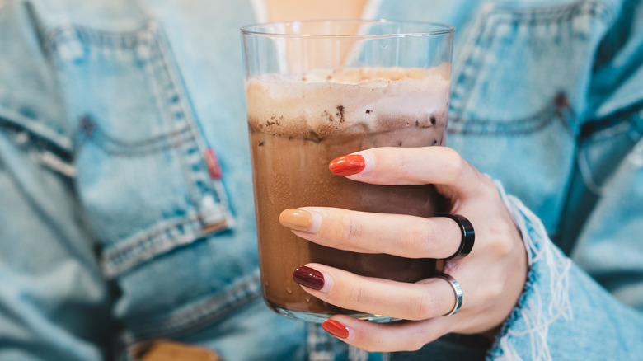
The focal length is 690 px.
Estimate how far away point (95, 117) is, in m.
0.433
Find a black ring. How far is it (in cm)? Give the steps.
Pixel: (465, 238)
Opposite edges: (462, 216), (463, 256)
Span in pixels = √((463 - 462)² + (256 - 216)²) = 40 px
Real span ≈ 1.6 cm
Depth = focal length × real span / span in pixels = 690 × 1.6 / 40 = 27.6 cm
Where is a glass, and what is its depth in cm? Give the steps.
Pixel: (333, 122)
Opposite edges: (301, 317), (363, 21)
Span in pixels = √((363 - 301)² + (317 - 21)²) = 302 px
Real span ≈ 12.3 cm
Depth = focal length × real span / span in pixels = 690 × 12.3 / 302 = 28.1 cm
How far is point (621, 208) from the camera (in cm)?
40.9
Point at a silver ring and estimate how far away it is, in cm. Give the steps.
Pixel: (457, 293)
Opposite edges: (448, 274), (457, 312)
Span in pixels = √((457 - 448)² + (312 - 274)²) = 39 px
Real span ≈ 1.6 cm
Depth = focal length × real span / span in pixels = 690 × 1.6 / 39 = 28.3 cm
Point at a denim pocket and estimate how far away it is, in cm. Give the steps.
Pixel: (135, 145)
Opposite edges: (100, 31), (167, 251)
Span in pixels = √((167 - 100)² + (251 - 31)²) = 230 px
Real span ≈ 14.4 cm
Depth = focal length × real span / span in pixels = 690 × 14.4 / 230 = 43.2 cm
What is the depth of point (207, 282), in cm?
43.6
